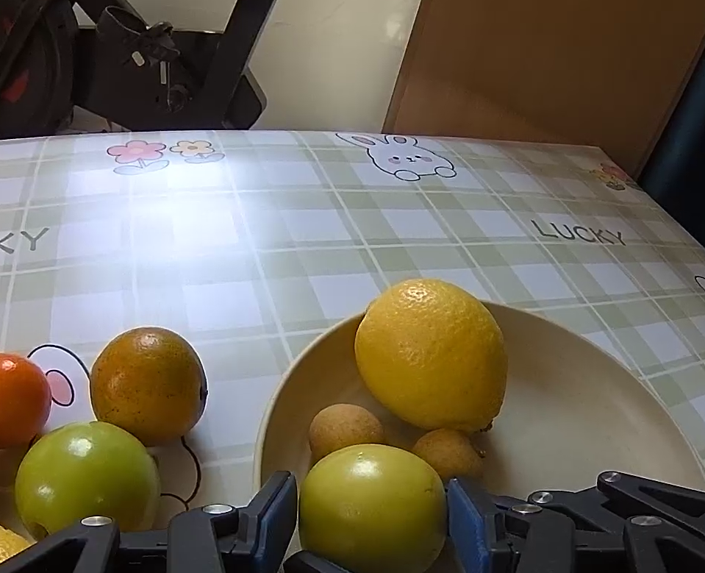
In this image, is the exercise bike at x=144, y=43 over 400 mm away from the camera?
yes
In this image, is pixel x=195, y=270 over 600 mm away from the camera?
no
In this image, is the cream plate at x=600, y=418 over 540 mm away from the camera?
no
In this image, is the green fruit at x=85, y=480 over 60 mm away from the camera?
yes
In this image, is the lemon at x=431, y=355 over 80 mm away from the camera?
yes
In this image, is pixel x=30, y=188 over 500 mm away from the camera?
no
